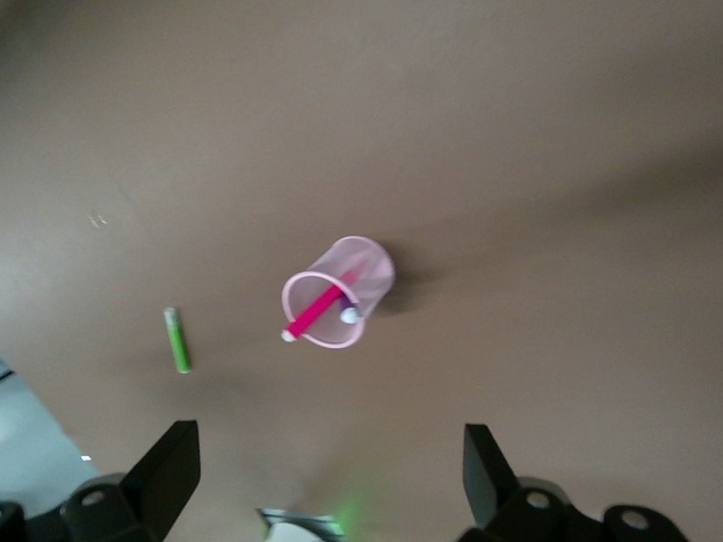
Depth to the point at 713,494, please. Measured from the camera, the point at 713,494 is 47.3 cm away.
Tell me whether the point at 265,219 is closer to the camera than the point at 663,22. Nope.
How far from the camera would you say the point at 2,221 is? The point at 2,221 appears at a camera distance of 82.0 cm.
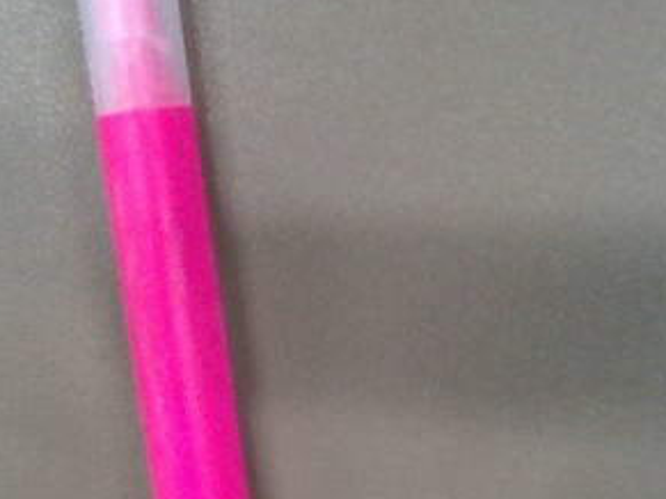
Depth to the point at 403,259, please. Measured from the camera, the point at 403,259 is 14.6 cm away.
How far from the camera would you say the point at 342,406 is? The point at 342,406 appears at a camera distance of 14.9 cm.
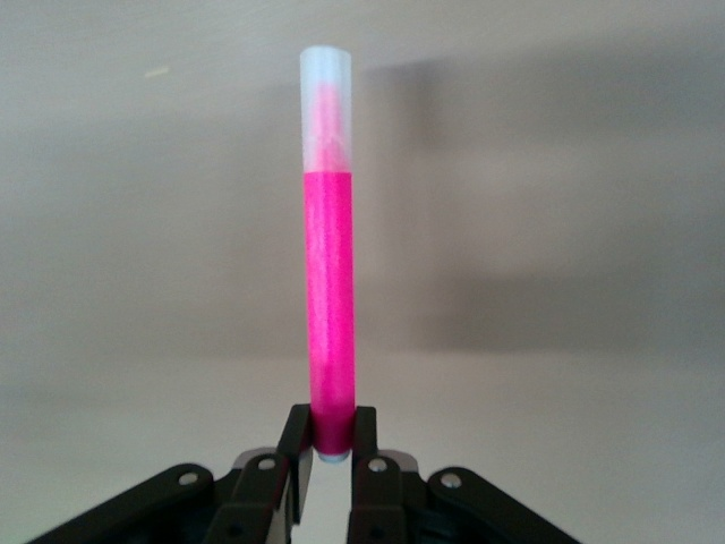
Depth to the point at 428,406, please. Measured from the camera, the point at 428,406 is 24.9 cm away.
How far from the camera would you say the point at 56,122 is? The point at 56,122 appears at a camera distance of 20.8 cm.
